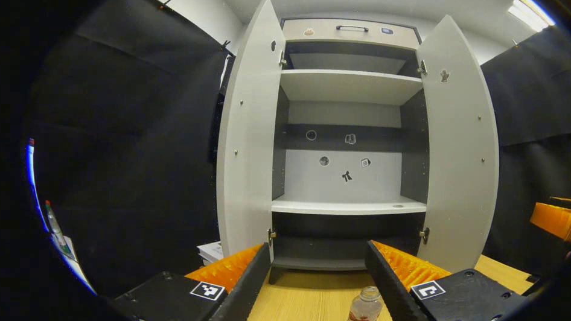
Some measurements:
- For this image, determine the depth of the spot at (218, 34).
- 121.6 centimetres.
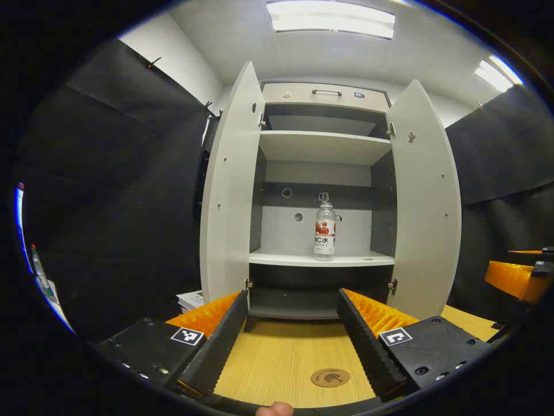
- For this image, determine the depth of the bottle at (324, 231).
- 50.6 centimetres.
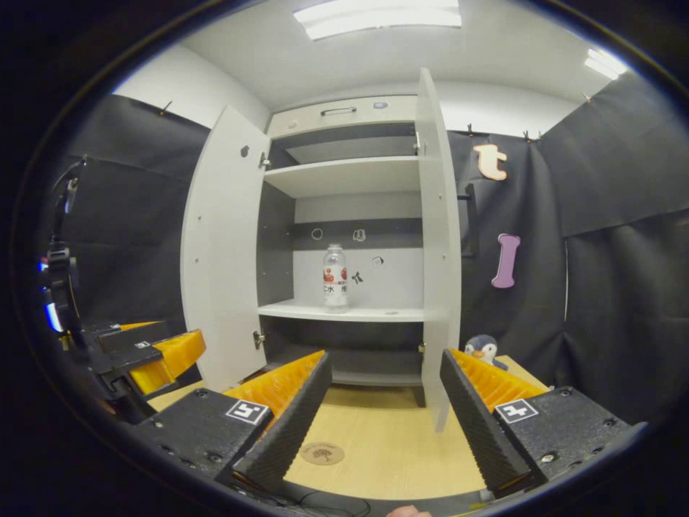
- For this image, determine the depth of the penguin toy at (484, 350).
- 56.3 centimetres.
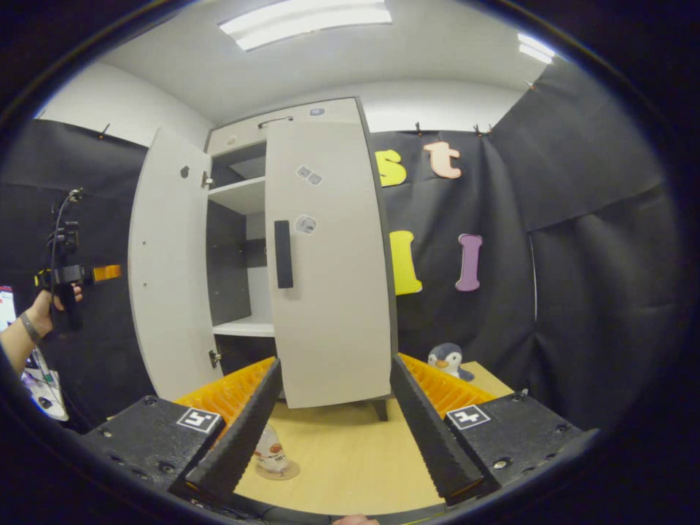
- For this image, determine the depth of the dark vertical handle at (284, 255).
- 46.5 centimetres.
